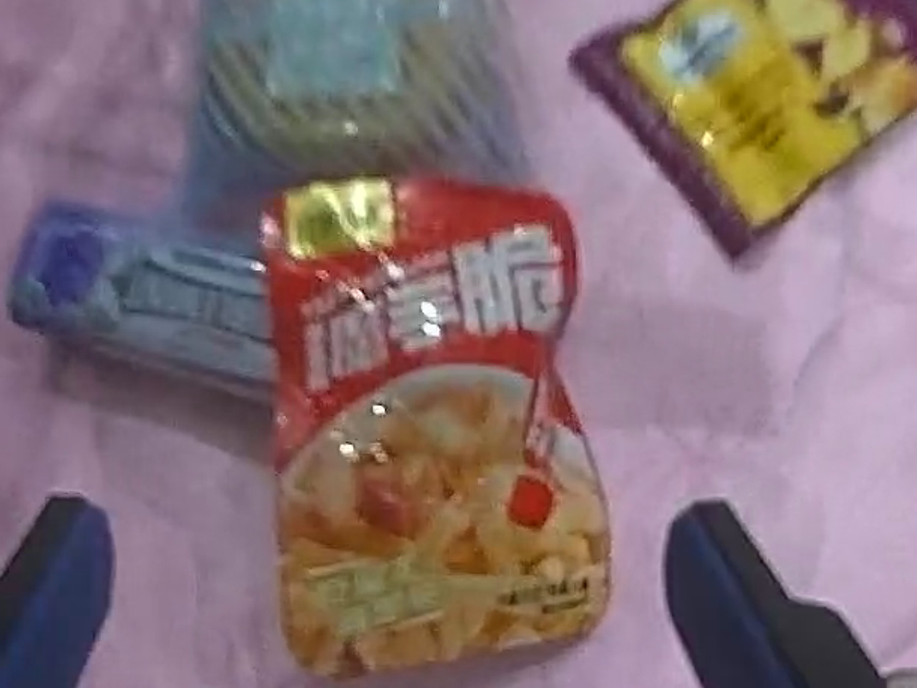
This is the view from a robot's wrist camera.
Query: Pushing the purple packet near (795, 51) in a straight line until it touches the red-orange packet near (444, 506): which way does the purple packet near (795, 51) travel in the camera's view, left or right?
Result: Left
Query: If the red-orange packet near (444, 506) were stacked directly on top of the purple packet near (795, 51), which way would the red-orange packet near (444, 506) have to shift sideways in the image: right or left?
Result: Right
